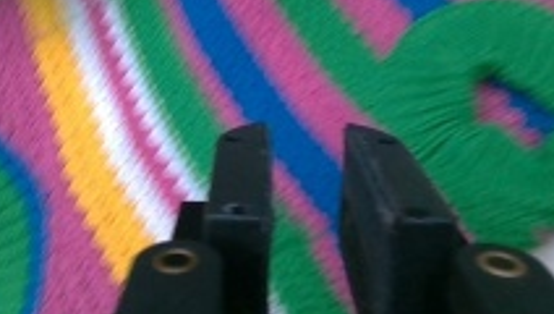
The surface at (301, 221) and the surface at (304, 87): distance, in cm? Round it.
~4 cm

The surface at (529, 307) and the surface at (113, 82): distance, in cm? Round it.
~15 cm

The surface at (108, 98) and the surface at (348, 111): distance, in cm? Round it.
~8 cm

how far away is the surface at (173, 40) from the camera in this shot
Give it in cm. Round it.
18 cm or so.

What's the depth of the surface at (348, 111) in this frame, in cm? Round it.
The depth is 16 cm.

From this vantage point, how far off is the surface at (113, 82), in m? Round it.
Roughly 0.18 m.

